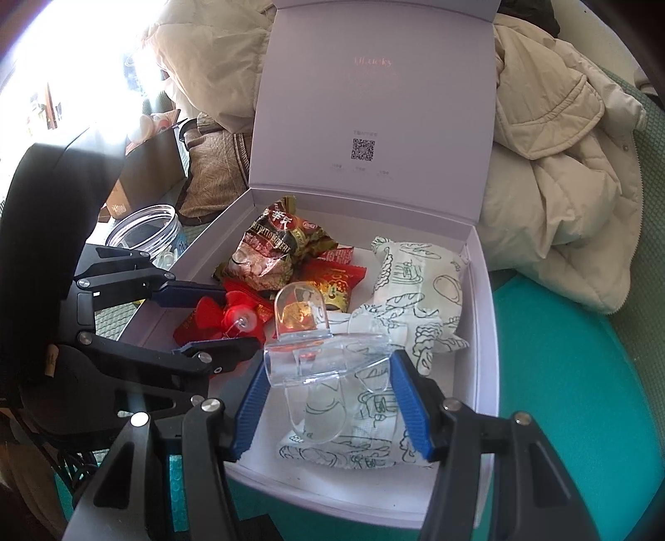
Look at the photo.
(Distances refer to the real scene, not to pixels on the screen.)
* **direct distance pixel <224, 213>–pixel <425, 179>:** 0.178 m
* **pixel <430, 281> depth from viewpoint:** 0.160 m
* **z offset pixel <211, 319> from pixel <205, 401>:** 0.081 m
* **measured depth of pixel <513, 190>:** 0.174 m
